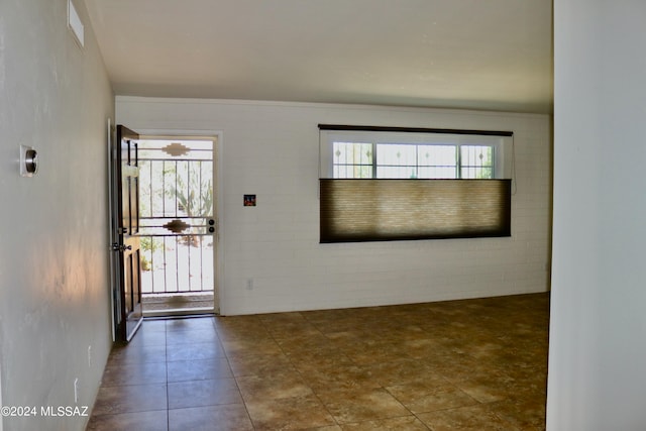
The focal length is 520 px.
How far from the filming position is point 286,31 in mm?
3514

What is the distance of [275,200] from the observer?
618 cm

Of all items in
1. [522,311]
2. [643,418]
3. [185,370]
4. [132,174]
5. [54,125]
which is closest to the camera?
[643,418]

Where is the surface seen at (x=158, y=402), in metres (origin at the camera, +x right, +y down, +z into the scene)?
(-1.11, 1.26, 3.53)

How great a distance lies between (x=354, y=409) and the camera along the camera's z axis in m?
3.40

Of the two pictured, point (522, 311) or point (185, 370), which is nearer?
point (185, 370)

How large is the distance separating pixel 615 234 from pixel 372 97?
451cm

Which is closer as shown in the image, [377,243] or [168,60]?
[168,60]

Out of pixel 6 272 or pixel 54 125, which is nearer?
pixel 6 272

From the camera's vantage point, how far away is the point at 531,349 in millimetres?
4688

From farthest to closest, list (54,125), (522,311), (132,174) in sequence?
(522,311), (132,174), (54,125)

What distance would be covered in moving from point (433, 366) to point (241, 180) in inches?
120

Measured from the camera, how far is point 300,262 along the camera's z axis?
6.26 meters

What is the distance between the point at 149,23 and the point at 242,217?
3.00 meters

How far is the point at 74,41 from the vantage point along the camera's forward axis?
286 centimetres

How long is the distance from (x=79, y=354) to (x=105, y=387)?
1.05m

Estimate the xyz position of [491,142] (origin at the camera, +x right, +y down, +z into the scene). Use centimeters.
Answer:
(226, -98, 704)

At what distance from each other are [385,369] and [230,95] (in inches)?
131

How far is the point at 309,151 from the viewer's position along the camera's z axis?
6258 mm

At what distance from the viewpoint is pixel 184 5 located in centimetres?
304

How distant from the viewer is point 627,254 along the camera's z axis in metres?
1.56

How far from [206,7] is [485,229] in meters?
5.08

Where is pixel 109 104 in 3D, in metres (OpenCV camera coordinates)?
(-2.04, -1.06, 5.02)
